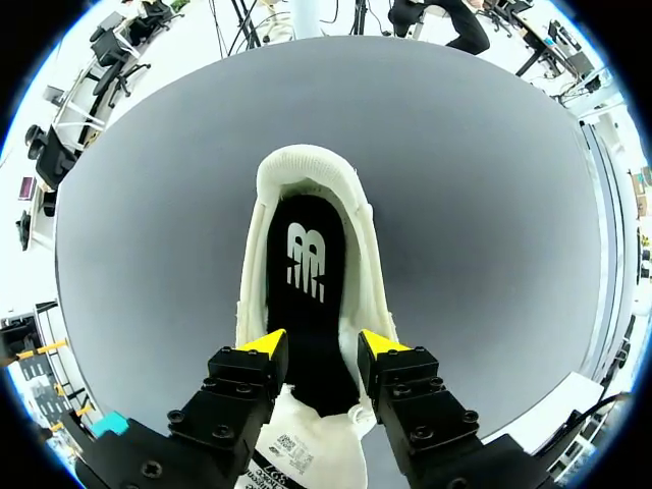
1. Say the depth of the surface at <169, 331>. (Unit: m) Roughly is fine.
About 0.21 metres
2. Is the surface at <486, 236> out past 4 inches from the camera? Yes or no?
Yes
